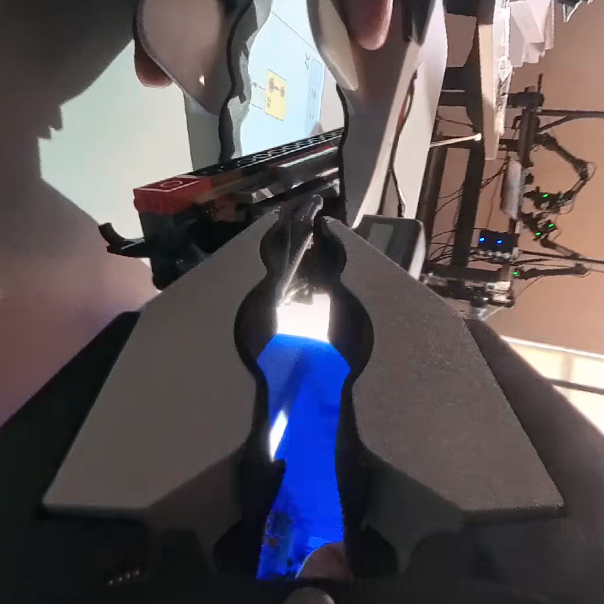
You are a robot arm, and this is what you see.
Estimate the distance that separates the spot at pixel (507, 247) and the spot at pixel (138, 300).
(a) 268.5 cm
(b) 589.1 cm
(c) 122.4 cm
Answer:
a
From where this photo was taken, how far away is the spot at pixel (138, 300)?
(a) 20.9 cm
(b) 41.4 cm
(c) 82.2 cm
Answer:
a
Is the spot at pixel (21, 118) or is the spot at pixel (108, 395) the farther one from the camera?
(a) the spot at pixel (108, 395)
(b) the spot at pixel (21, 118)
Answer:
b
